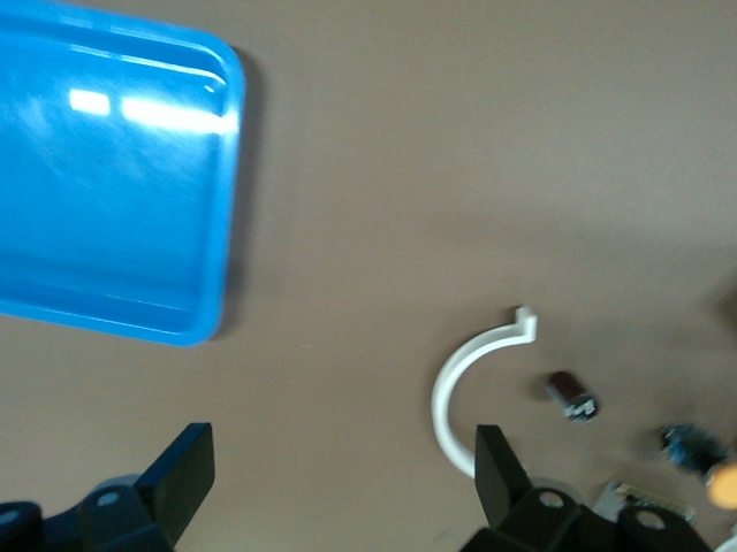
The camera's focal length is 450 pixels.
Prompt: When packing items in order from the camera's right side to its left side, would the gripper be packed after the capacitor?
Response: yes

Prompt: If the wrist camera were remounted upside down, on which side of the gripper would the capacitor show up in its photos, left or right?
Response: left

